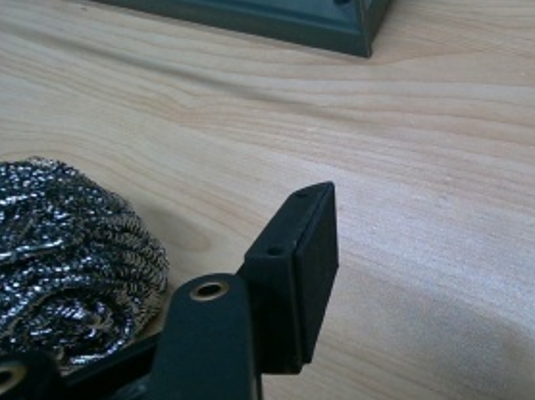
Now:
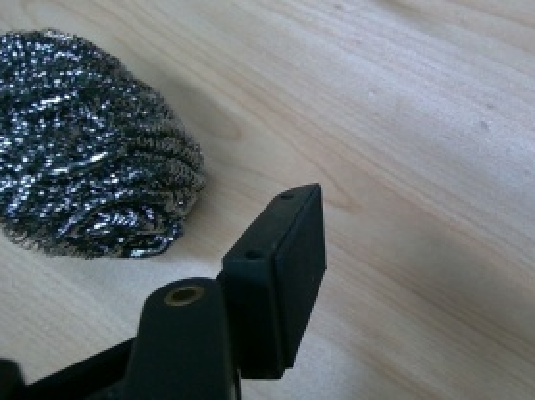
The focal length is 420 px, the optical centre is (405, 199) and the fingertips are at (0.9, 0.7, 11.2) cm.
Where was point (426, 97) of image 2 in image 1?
[386, 185]
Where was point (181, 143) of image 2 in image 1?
[143, 241]
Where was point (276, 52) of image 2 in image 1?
[245, 172]
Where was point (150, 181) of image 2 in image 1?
[103, 270]
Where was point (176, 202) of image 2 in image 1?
[129, 294]
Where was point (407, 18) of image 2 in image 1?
[361, 128]
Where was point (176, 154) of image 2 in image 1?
[135, 249]
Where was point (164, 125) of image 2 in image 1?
[126, 222]
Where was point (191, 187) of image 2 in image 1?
[148, 283]
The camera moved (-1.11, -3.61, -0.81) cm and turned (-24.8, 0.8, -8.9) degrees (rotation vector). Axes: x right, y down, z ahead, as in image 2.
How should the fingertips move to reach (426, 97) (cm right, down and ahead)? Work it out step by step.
Match in image 1: (386, 185)
Lens distortion: small
With the camera's turn undone = (386, 185) rotated by (24.8, -0.8, 8.9) degrees = (396, -15)
Parallax in y = -15 - 97 = -112 px
Pixels from centre = -15 - 199 = -214 px
Depth = (focal length × move down - pixels from centre × move ahead) / parallax = (420 × (-3.61) - (-214) × (-0.81)) / (-112) = (-1516.2 - 173.34) / (-112) = -1689.54 / (-112) = 15.1 cm
Right of the camera = (x - centre x) × depth / focal length = (426 - 405) × 15.1 / 420 = 0.8 cm
Down from the camera = (y - centre y) × depth / focal length = (97 - 199) × 15.1 / 420 = -3.7 cm
Offset = (right, down, depth) - fingertips = (0.8, -3.7, 15.1) - (0.9, 0.7, 11.2) = (-0.1, -4.4, 3.9) cm
Is that point where the fingertips would close? no
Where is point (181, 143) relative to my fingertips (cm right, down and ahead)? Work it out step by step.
Match in image 1: (143, 241)
Lens distortion: small
With the camera's turn undone = (143, 241) rotated by (24.8, -0.8, 8.9) degrees = (126, 7)
Parallax in y = 7 - 143 = -136 px
Pixels from centre = 7 - 199 = -192 px
Depth = (focal length × move down - pixels from centre × move ahead) / parallax = (420 × (-3.61) - (-192) × (-0.81)) / (-136) = (-1516.2 - 155.52) / (-136) = -1671.72 / (-136) = 12.3 cm
Right of the camera = (x - centre x) × depth / focal length = (181 - 405) × 12.3 / 420 = -6.6 cm
Down from the camera = (y - centre y) × depth / focal length = (143 - 199) × 12.3 / 420 = -1.6 cm
Offset = (right, down, depth) - fingertips = (-6.6, -1.6, 12.3) - (0.9, 0.7, 11.2) = (-7.5, -2.3, 1.1) cm
Is that point where the fingertips would close? no
